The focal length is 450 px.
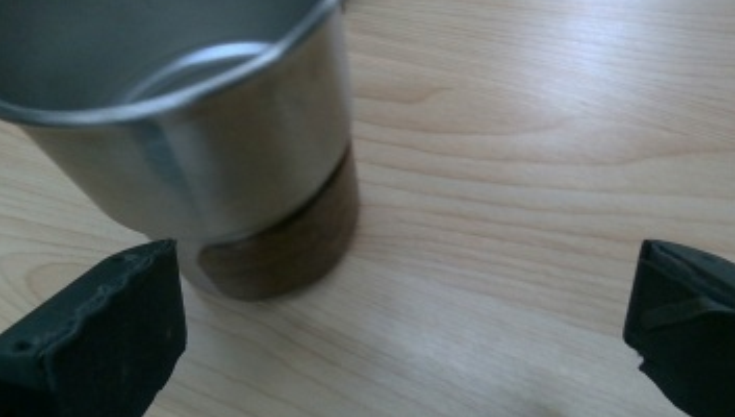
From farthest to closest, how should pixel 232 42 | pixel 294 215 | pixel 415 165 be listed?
pixel 415 165
pixel 232 42
pixel 294 215

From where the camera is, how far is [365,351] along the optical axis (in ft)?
0.425

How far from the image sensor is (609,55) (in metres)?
0.193

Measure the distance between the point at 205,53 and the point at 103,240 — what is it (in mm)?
76

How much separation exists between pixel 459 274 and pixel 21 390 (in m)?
0.112

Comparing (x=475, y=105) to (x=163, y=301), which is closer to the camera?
(x=163, y=301)

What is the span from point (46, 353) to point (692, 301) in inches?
3.49

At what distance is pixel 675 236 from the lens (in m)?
0.142

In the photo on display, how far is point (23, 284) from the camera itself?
0.499ft

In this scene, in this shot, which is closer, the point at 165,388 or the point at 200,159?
the point at 200,159

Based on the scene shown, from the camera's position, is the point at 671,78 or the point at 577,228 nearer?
the point at 577,228

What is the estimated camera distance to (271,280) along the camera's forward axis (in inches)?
5.29

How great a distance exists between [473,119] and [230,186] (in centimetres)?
11.1

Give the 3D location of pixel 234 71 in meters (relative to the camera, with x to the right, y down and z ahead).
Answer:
(-0.024, -0.024, 0.081)

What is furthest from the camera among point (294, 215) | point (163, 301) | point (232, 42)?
point (232, 42)

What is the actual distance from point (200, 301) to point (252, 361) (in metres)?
0.028

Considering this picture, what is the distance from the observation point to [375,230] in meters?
0.153

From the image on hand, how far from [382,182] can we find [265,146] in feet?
0.241

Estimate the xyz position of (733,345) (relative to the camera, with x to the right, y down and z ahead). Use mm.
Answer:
(51, 19, 62)

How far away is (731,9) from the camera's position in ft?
0.665

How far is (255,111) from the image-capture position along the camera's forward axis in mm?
88

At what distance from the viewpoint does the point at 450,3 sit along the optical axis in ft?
0.736

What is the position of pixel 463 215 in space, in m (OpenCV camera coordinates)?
(0.032, 0.003, 0.153)
